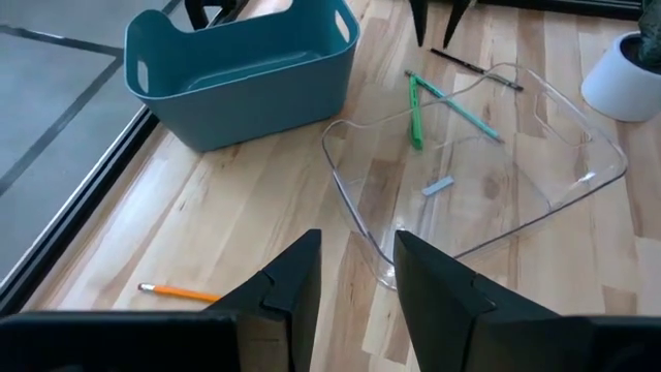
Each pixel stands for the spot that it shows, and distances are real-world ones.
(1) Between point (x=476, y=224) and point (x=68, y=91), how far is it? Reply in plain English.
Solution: As the crow flies, point (x=68, y=91) to point (x=476, y=224) is 2.334 m.
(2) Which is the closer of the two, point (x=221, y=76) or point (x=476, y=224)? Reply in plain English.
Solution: Of point (x=221, y=76) and point (x=476, y=224), the shallower in depth is point (x=476, y=224).
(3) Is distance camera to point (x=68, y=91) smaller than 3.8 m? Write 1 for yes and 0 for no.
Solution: 1
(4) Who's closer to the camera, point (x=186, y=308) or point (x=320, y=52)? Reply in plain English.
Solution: Comparing point (x=186, y=308) and point (x=320, y=52), the smaller distance from the camera belongs to point (x=186, y=308).
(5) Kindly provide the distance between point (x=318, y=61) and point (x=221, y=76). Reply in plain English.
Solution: Taking depth into account, point (x=318, y=61) and point (x=221, y=76) are 0.226 m apart.
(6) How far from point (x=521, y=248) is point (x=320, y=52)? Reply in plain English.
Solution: The distance separating point (x=320, y=52) and point (x=521, y=248) is roughly 0.416 m.
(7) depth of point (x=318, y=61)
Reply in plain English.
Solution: Measured from the camera, point (x=318, y=61) is 0.385 m away.
